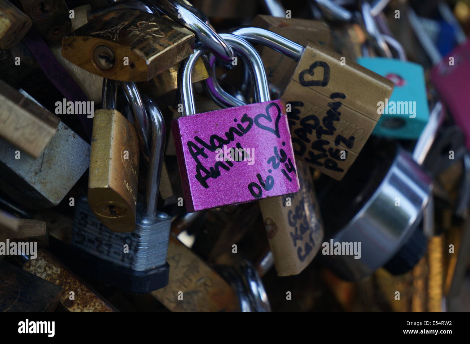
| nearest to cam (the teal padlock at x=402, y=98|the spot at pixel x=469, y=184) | the teal padlock at x=402, y=98 |
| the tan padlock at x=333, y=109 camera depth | 10.5 in |
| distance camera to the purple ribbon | 10.1 in |
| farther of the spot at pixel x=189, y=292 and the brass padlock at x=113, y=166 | the spot at pixel x=189, y=292 |
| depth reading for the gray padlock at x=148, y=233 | 10.1 in |
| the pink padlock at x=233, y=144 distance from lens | 9.7 in |
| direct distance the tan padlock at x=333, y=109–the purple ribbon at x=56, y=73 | 4.2 in |
